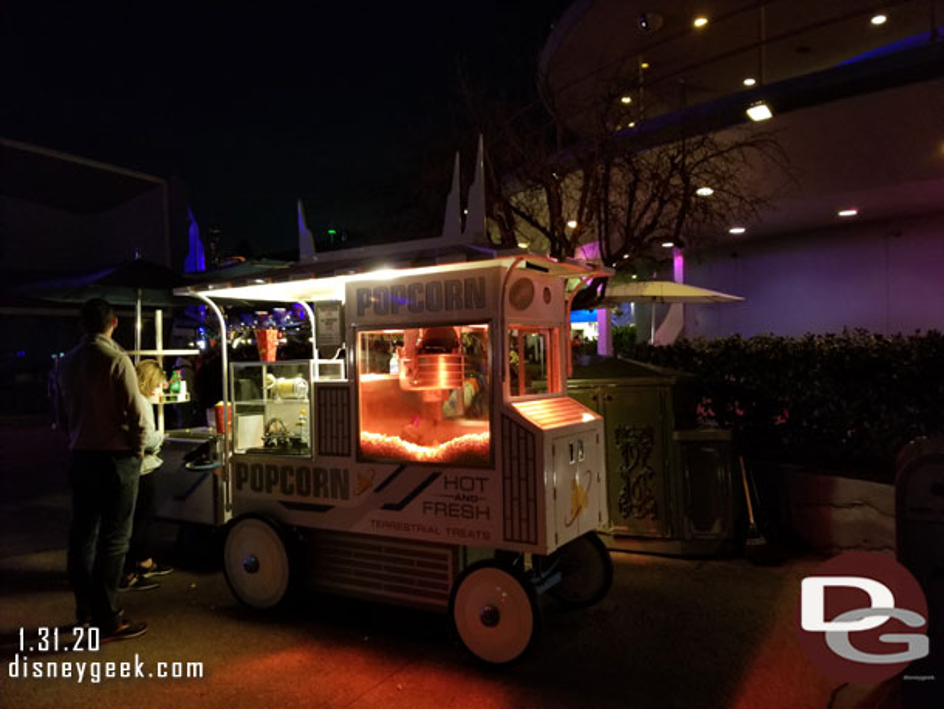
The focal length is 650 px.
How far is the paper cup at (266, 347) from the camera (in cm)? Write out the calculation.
Edges: (267, 328), (267, 362)
Actual size ≈ 31.4 cm
Size in the image = 362 - 328 = 34 px
Depth = focal length · actual size / size in the image = 650 · 31.4 / 34 = 600.3 cm
